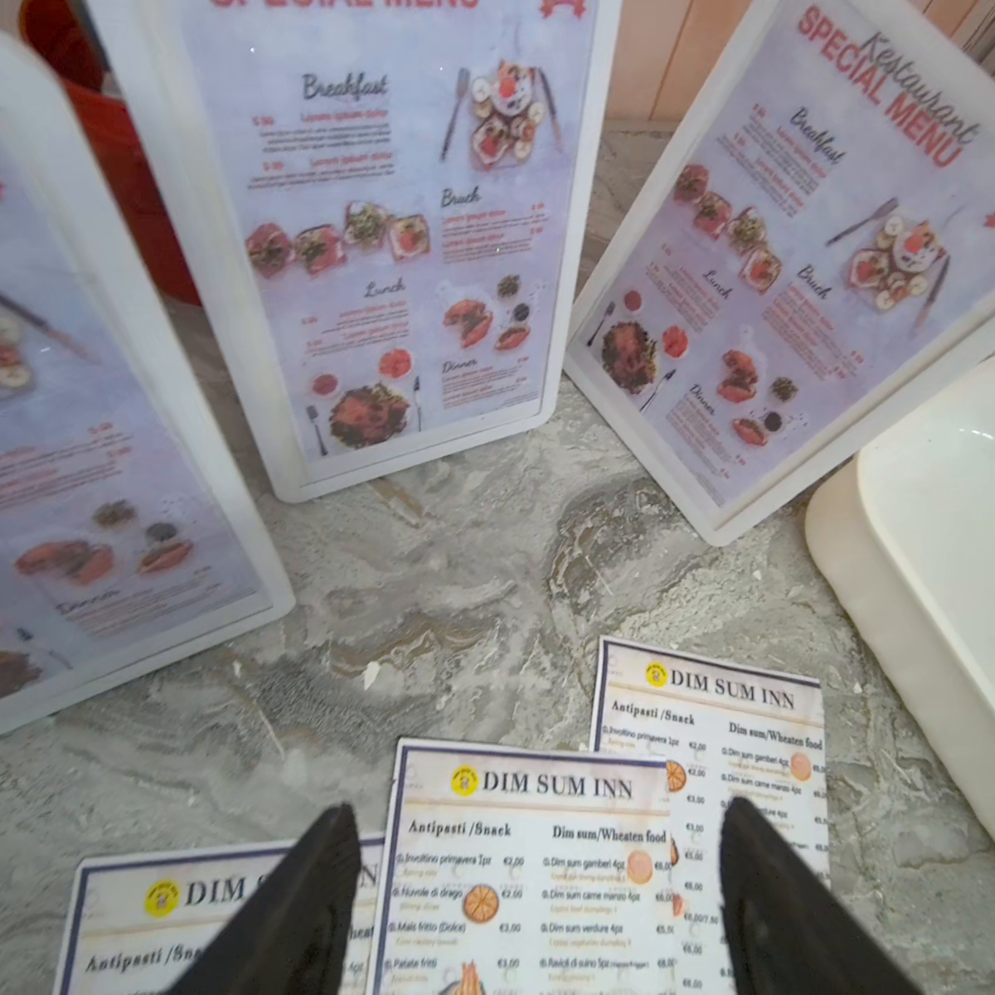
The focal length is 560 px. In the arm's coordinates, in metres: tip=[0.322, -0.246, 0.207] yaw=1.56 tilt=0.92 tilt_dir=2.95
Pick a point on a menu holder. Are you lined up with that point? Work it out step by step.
Menu holder: pixel (863, 219)
Where the gripper would land if it went straight down: (444, 796)
Error right in the image ≈ 0.147 m
Error up in the image ≈ 0.206 m
Image right, in the arm's axes = (cos(yaw), sin(yaw)) = (cos(1.56), sin(1.56)) = (0.011, 1.000)
Image up, in the arm's axes = (-sin(yaw), cos(yaw)) = (-1.000, 0.011)
Move = error right · image right + error up · image up = 0.147 · (0.011, 1.000) + 0.206 · (-1.000, 0.011) = (-0.204, 0.149) m
New position = tip + move = (0.322, -0.246) + (-0.204, 0.149) = (0.118, -0.097) m
Length of the move = √((-0.204)² + 0.149²) = 0.253 m
Lined up (within 0.02 m)? 0.253 ≥ 0.02, so no
